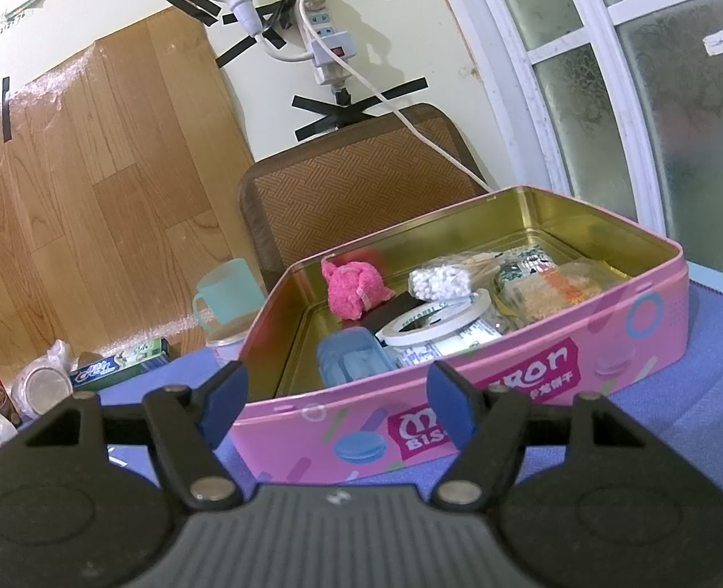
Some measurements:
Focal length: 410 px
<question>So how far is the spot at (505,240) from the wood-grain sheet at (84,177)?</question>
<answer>That's roughly 25.4in.</answer>
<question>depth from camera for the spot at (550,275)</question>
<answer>Roughly 12.5in from the viewpoint.</answer>
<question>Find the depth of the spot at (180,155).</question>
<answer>Estimated at 22.8in.</answer>
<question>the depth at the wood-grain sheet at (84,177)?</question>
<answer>Its depth is about 21.9in.</answer>
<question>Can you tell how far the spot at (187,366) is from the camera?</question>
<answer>21.1in or so.</answer>
